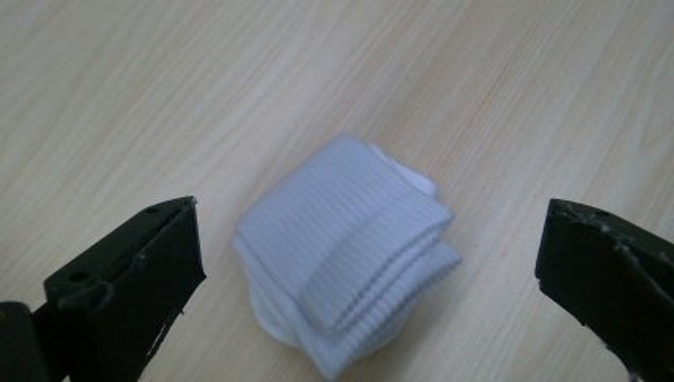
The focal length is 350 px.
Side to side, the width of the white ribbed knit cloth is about 10.4 cm.
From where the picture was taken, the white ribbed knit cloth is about 14.0 cm away.
